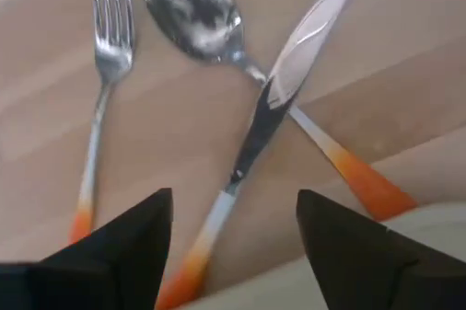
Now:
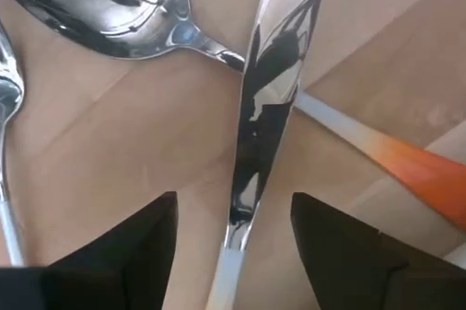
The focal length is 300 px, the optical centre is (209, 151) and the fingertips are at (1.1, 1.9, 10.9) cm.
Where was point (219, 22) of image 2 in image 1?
[258, 52]
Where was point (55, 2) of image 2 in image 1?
[171, 19]
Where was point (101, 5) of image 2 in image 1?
[195, 27]
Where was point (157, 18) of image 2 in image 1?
[222, 43]
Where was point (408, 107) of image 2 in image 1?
[362, 134]
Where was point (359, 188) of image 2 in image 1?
[320, 181]
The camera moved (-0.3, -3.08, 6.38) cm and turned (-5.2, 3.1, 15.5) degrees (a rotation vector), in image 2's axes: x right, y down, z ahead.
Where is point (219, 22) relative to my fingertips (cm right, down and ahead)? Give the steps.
Same point in image 1: (258, 52)
Lens distortion: small
With the camera's turn undone = (258, 52) rotated by (5.2, -3.1, -15.5) degrees = (210, 14)
Parallax in x = 210 - 219 = -9 px, too small to triangulate
Depth ≈ 10.6 cm
Right of the camera = (x - centre x) · depth / focal length = (219 - 209) · 10.6 / 300 = 0.4 cm
Down from the camera = (y - centre y) · depth / focal length = (22 - 151) · 10.6 / 300 = -4.6 cm
From the fingertips = (right, down, depth) - fingertips = (0.4, -4.6, 10.6) - (1.1, 1.9, 10.9) = (-0.7, -6.5, -0.3) cm
Would closing now pinch that exact spot? no
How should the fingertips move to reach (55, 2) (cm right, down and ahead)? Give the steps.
Same point in image 1: (171, 19)
Lens distortion: small
With the camera's turn undone = (171, 19) rotated by (5.2, -3.1, -15.5) degrees = (113, 2)
Parallax in x = 113 - 55 = 58 px
Pixels from centre = 113 - 209 = -96 px
Depth = (focal length · move right - pixels from centre · move ahead) / parallax = (300 · (-0.3) - (-96) · 6.38) / 58 = (-90 - (-612.48)) / 58 = 522.48 / 58 = 9.0 cm
Right of the camera = (x - centre x) · depth / focal length = (55 - 209) · 9.0 / 300 = -4.6 cm
Down from the camera = (y - centre y) · depth / focal length = (2 - 151) · 9.0 / 300 = -4.5 cm
From the fingertips = (right, down, depth) - fingertips = (-4.6, -4.5, 9.0) - (1.1, 1.9, 10.9) = (-5.7, -6.4, -1.9) cm
Would closing now pinch that exact spot? no
